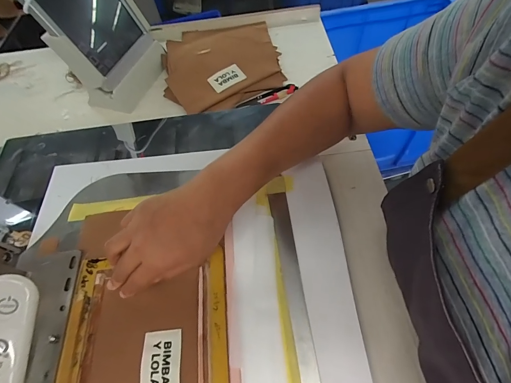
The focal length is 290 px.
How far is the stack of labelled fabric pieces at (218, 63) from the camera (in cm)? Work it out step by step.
Edges: (165, 80), (286, 79)
Physical span ~ 22.5 cm
Span in the image = sqrt((286 - 165)**2 + (80 - 79)**2) = 121 px
Distance = focal length * physical span / span in the image = 290 * 22.5 / 121 = 53.9 cm
